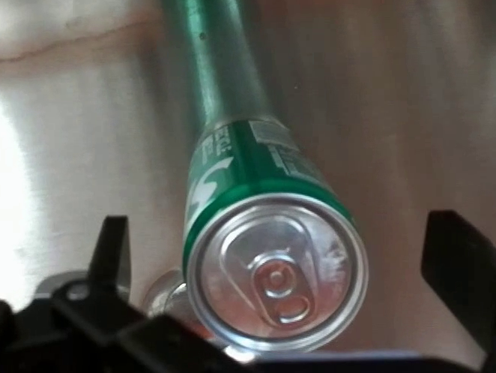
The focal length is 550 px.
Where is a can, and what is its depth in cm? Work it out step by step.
Position in the image: (273, 254)
Edges: (185, 236), (358, 236)
Span in the image = 358 - 185 = 173 px
True span ~ 5.0 cm
Distance from the camera = focal length * true span / span in the image = 550 * 5.0 / 173 = 15.9 cm
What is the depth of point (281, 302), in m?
0.165
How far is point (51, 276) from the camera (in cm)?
27.0
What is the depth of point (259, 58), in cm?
23.7
